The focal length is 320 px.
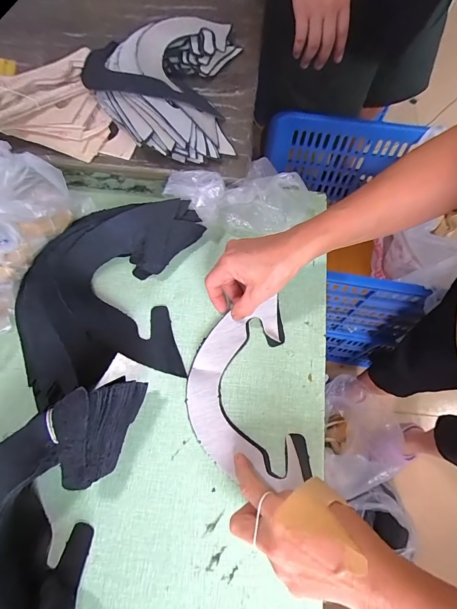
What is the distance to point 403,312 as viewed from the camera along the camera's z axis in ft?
2.24

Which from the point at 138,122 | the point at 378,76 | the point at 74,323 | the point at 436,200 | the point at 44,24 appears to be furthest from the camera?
the point at 378,76

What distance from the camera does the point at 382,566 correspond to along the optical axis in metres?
0.23

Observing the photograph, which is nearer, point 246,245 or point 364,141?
point 246,245

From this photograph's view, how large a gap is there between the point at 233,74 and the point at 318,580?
0.62 m

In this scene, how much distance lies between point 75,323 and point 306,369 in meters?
0.26

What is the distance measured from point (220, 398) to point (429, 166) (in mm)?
315

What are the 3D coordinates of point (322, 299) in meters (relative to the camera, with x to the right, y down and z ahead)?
(0.118, -0.007, 0.405)

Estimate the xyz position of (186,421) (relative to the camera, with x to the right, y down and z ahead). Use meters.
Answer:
(-0.045, 0.127, 0.351)

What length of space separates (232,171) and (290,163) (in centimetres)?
49.0

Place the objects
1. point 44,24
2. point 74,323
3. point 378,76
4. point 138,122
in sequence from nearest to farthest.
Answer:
point 74,323 < point 138,122 < point 44,24 < point 378,76

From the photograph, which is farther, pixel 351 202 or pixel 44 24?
pixel 44 24

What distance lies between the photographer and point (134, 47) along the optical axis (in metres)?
0.44

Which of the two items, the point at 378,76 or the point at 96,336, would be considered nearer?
the point at 96,336

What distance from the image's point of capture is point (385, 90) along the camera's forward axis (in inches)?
30.46

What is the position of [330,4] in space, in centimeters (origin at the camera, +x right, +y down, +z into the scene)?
(15.2, -44.8, 48.3)

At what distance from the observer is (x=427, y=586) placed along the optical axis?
216 mm

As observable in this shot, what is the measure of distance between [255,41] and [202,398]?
0.57 metres

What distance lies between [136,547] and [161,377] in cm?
16.1

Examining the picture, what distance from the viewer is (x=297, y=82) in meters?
0.59

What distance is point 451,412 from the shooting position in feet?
3.35

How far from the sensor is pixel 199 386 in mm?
360

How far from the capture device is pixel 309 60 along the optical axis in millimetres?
549
